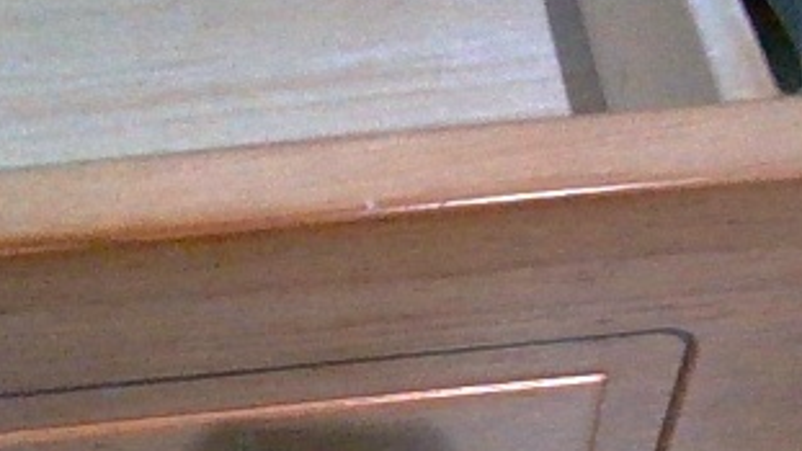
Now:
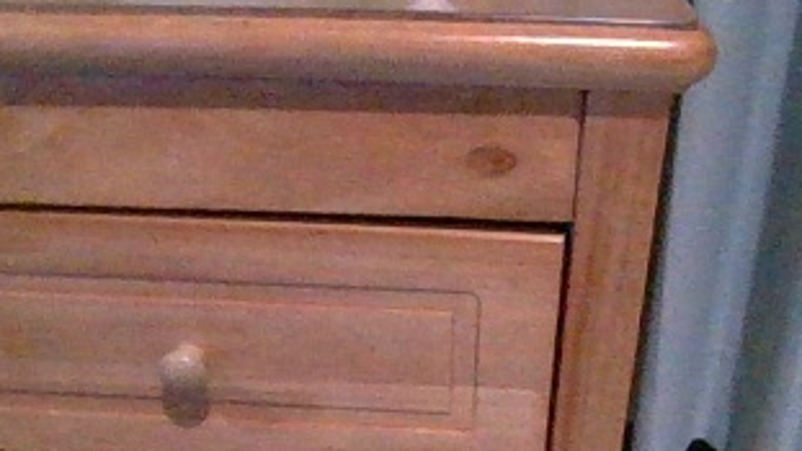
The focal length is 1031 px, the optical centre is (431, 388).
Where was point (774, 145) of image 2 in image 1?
out of view
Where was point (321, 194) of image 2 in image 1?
out of view
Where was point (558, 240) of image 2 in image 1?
out of view
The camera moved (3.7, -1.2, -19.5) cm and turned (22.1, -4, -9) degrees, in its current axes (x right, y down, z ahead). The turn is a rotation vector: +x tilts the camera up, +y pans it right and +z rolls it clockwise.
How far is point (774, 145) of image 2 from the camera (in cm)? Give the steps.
In image 1: out of view, so can't triangulate
Depth ≈ 80.0 cm
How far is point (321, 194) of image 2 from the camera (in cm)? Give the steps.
In image 1: out of view, so can't triangulate
Depth ≈ 47.9 cm
